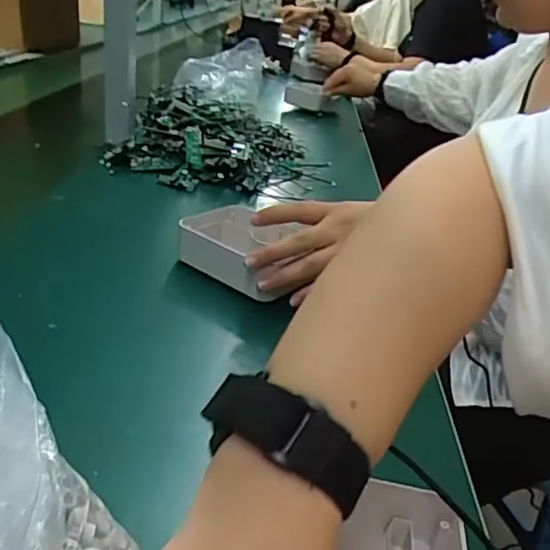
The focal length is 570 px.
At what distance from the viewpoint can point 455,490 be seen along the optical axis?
0.42 meters

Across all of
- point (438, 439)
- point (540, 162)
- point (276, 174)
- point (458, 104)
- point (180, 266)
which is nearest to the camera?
point (540, 162)

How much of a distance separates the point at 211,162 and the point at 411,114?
61.1 centimetres

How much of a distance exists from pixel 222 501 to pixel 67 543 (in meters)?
0.08

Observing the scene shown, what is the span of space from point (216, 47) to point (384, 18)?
658mm

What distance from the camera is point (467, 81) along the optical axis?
3.332 feet

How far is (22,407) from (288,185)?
23.22 inches

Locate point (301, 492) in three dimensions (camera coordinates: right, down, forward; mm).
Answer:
(9, 75, 195)

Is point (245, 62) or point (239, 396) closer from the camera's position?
point (239, 396)

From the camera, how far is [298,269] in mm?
501

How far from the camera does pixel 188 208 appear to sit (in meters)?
0.76

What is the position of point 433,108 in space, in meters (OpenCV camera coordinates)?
(0.311, -0.327, 1.115)

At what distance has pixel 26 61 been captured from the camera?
4.401 ft

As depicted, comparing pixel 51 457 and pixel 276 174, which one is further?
pixel 276 174

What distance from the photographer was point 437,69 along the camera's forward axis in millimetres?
1097

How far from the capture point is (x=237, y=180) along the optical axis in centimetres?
78.9

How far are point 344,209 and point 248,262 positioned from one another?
0.10 metres

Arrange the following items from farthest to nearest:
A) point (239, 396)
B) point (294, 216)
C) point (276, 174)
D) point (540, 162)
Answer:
point (276, 174), point (294, 216), point (540, 162), point (239, 396)

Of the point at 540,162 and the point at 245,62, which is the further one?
the point at 245,62

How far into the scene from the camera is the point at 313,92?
130.4cm

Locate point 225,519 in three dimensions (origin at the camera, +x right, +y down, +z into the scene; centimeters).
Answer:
(-1.7, 8.3, 19.3)

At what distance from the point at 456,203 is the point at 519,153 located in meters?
0.03

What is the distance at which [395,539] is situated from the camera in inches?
12.28
